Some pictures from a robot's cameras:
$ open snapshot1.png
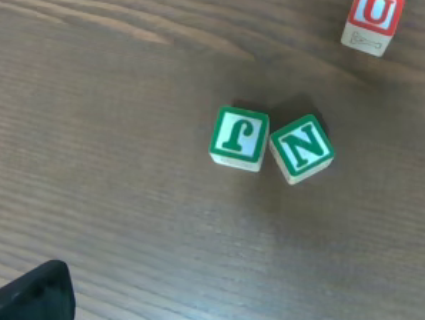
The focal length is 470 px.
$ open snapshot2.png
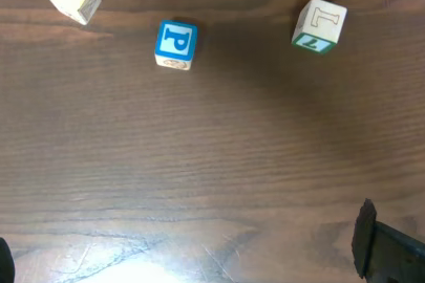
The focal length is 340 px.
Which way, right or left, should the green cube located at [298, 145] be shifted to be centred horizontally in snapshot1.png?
left
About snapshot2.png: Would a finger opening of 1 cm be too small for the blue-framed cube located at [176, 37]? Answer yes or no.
yes
